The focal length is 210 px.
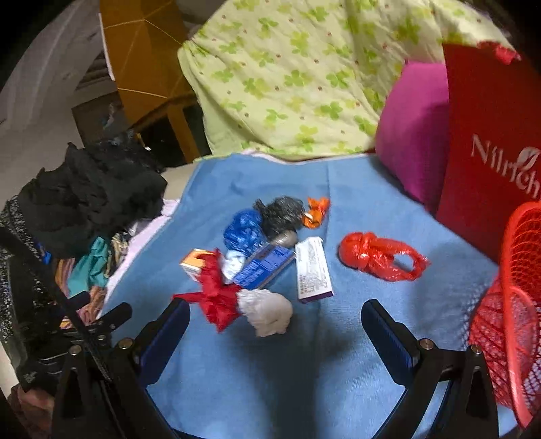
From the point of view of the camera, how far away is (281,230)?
35.9 cm

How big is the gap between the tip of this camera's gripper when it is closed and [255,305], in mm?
129

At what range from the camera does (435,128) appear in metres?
0.258

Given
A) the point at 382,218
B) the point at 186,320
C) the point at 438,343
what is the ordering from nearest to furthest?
1. the point at 186,320
2. the point at 438,343
3. the point at 382,218

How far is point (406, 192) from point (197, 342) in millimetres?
514

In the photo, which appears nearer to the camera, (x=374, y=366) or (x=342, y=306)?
(x=374, y=366)

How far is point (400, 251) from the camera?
0.227m

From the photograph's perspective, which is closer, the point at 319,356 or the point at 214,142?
the point at 319,356

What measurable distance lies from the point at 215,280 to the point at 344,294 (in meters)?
0.188

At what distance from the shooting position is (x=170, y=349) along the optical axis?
78 millimetres

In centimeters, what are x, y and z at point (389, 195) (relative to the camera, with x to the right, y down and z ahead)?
(26.2, -9.7, 41.2)

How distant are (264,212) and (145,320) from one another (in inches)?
12.29

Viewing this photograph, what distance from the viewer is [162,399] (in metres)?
0.206

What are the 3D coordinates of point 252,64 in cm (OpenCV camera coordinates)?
(-10.1, -82.5, 72.7)

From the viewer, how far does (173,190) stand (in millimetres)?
784

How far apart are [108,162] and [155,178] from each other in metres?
0.237

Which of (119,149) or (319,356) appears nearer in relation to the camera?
(319,356)

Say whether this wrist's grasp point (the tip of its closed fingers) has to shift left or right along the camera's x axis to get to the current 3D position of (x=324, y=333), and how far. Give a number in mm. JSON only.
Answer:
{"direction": "right", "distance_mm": 62}

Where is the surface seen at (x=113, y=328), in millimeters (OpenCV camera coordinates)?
(-149, 84, 135)

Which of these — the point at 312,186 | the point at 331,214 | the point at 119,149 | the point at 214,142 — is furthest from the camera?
the point at 214,142

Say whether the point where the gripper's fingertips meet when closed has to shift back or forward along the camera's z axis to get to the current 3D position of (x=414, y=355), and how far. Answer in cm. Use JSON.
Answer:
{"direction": "back", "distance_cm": 7.3}

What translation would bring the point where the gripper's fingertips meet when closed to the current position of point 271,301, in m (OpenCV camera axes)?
(-0.004, 0.043, 0.122)

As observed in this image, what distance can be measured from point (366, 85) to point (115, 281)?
1.152m

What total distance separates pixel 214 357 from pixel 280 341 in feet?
0.313

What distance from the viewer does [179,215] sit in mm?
638

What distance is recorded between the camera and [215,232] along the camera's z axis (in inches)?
19.21

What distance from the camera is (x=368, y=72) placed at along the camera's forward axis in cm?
56.4
